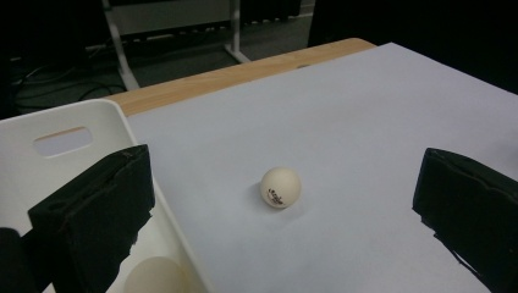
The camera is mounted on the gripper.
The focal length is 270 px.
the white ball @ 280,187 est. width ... 40 mm
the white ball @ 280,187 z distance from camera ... 246 mm
